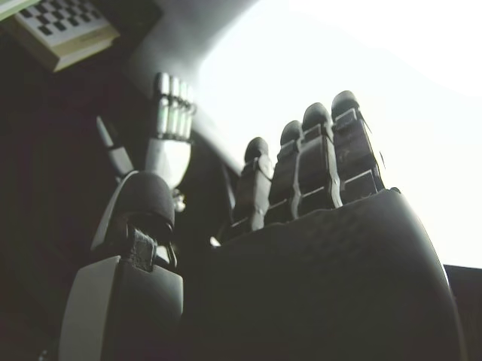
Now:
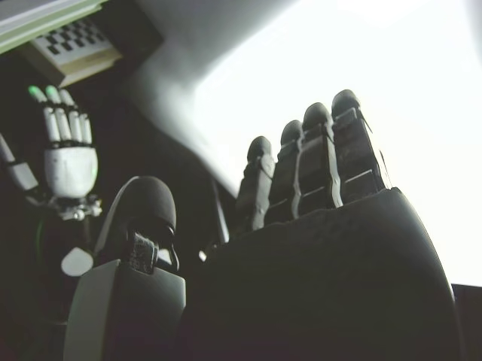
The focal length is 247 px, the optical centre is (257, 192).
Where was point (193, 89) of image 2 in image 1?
[197, 67]
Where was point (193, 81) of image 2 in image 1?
[196, 58]
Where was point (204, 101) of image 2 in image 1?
[208, 79]
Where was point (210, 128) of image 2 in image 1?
[216, 108]
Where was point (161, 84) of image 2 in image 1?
[163, 62]
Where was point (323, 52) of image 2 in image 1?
[337, 16]
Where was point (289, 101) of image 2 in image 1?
[300, 76]
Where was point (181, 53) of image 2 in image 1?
[182, 27]
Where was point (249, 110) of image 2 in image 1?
[256, 87]
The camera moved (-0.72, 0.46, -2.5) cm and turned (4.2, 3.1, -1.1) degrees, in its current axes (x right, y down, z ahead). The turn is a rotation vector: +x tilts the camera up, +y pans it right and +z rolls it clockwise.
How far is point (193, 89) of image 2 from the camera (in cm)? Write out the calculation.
Match in image 1: (197, 67)
Lens distortion: small
Without the rotation = (197, 67) rotated by (-4.2, -3.1, 1.1) degrees = (187, 86)
Shift in x = 187 − 193 = -6 px, too small to triangulate
Depth by eye ≈ 52.7 cm
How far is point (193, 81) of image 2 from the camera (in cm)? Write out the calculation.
Match in image 1: (196, 58)
Lens distortion: small
Without the rotation = (196, 58) rotated by (-4.2, -3.1, 1.1) degrees = (186, 78)
Shift in x = 186 − 193 = -7 px, too small to triangulate
Depth by eye ≈ 51.1 cm
